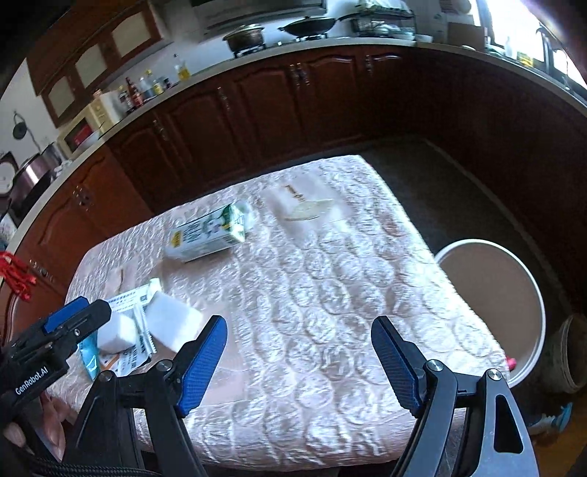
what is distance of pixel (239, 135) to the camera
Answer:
Close to 44.2in.
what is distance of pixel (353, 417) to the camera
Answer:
Close to 5.1in.
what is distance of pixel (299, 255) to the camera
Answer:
Close to 11.0in.
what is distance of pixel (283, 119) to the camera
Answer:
Close to 43.4in.
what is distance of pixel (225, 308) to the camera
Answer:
Close to 10.2in.
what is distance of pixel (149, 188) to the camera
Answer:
Close to 46.9in.
